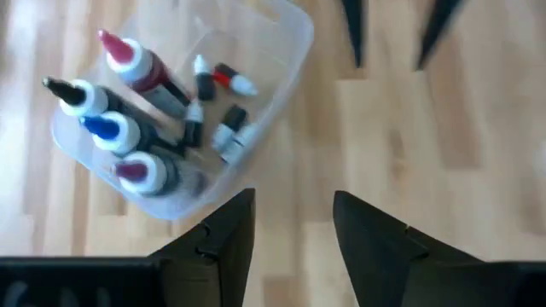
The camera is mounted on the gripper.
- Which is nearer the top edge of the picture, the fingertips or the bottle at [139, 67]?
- The bottle at [139, 67].
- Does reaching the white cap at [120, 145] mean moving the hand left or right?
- Left.
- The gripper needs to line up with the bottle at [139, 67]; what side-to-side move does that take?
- Left by 109 mm.
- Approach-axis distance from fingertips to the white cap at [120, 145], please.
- Roughly 82 mm.
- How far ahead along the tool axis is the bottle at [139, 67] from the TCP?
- Roughly 113 mm.
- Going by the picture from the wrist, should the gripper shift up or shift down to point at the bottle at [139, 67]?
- Up.
